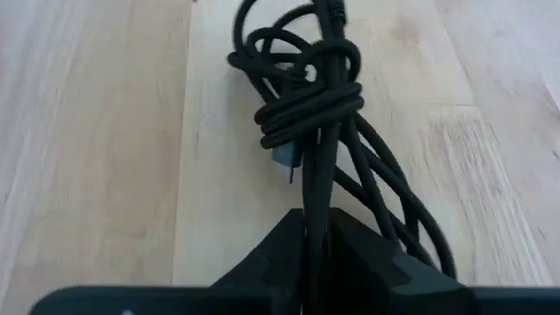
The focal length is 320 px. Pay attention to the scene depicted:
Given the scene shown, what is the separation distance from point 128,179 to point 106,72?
51 millimetres

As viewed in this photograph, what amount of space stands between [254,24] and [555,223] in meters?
0.16

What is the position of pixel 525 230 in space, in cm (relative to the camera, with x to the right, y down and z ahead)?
(9.7, 2.9, 12.5)

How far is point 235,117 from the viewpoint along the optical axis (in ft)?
0.43

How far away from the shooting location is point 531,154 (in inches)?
5.67

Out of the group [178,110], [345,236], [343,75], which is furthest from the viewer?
[178,110]

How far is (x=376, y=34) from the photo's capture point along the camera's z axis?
0.551 feet

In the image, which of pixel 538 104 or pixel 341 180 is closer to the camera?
pixel 341 180

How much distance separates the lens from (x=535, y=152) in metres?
0.14

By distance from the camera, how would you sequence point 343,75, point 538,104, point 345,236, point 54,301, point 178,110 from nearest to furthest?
1. point 54,301
2. point 345,236
3. point 343,75
4. point 178,110
5. point 538,104

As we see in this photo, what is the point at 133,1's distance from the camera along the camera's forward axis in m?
0.15

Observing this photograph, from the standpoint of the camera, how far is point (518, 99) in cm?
16.0

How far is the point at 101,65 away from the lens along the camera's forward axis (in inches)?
5.26

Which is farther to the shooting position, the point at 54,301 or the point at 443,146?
the point at 443,146

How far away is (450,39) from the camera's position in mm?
175

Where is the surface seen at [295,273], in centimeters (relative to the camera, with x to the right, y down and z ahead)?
(0.3, 2.4, 6.6)

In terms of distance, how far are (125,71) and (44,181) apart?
5.4 centimetres

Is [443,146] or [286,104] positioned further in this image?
[443,146]

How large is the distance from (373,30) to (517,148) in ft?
0.29

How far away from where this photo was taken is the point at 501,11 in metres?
0.20

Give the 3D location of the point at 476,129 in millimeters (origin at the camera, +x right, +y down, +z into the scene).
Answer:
(91, -13, 147)

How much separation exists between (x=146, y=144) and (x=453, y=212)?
4.73 inches

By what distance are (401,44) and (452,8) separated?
0.05m
